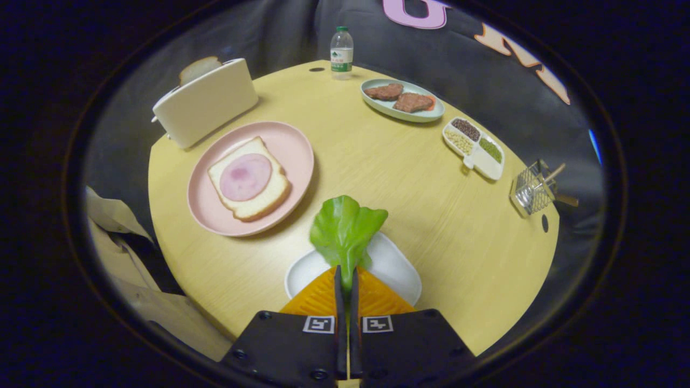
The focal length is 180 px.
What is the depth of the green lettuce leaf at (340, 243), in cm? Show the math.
Real size: about 5.6 cm
Edge pixels: (309, 231), (367, 253)
Apparent size = sqrt((367 - 309)^2 + (253 - 231)^2) = 62 px
Distance from the camera = focal length * real size / apparent size = 180 * 5.6 / 62 = 16.3 cm
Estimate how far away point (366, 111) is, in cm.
33.2
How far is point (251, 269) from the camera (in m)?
0.181
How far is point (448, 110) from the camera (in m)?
0.366
